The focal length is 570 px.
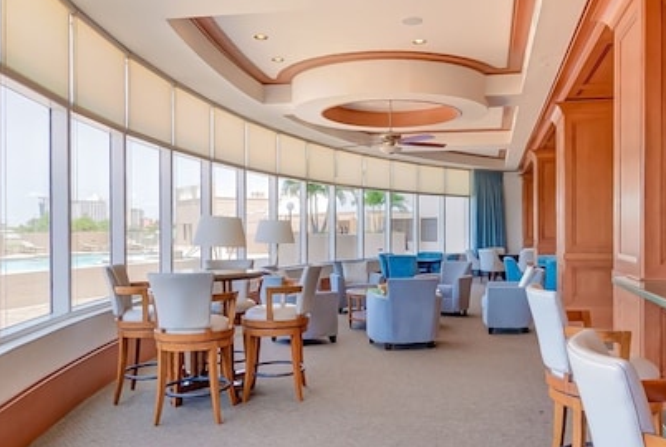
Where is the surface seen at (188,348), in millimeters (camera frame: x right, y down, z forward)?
(-968, 846, 3969)

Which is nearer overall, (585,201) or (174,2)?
(174,2)

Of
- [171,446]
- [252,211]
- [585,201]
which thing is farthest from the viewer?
[252,211]

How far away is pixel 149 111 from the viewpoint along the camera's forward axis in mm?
5891

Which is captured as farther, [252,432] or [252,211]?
[252,211]

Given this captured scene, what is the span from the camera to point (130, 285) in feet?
15.1

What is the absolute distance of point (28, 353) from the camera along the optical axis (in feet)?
12.0

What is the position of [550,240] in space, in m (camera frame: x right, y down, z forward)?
(3.53, 0.28, 8.96)

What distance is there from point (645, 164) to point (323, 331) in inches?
172

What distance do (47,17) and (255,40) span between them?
2.16 m

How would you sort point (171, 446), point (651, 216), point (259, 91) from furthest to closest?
1. point (259, 91)
2. point (171, 446)
3. point (651, 216)

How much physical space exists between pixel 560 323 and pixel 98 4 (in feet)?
12.6

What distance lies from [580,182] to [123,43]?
4720 mm

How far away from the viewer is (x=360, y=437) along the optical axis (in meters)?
3.57

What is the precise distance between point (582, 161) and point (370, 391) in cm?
345

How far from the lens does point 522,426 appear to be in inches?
144

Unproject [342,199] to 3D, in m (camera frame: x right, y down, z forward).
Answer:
(0.21, -0.47, 11.29)

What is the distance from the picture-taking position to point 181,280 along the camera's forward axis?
12.6ft

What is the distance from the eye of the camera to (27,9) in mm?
3809

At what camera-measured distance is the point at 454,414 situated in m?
3.95

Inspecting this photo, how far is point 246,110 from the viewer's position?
7689mm

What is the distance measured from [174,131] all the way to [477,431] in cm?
456
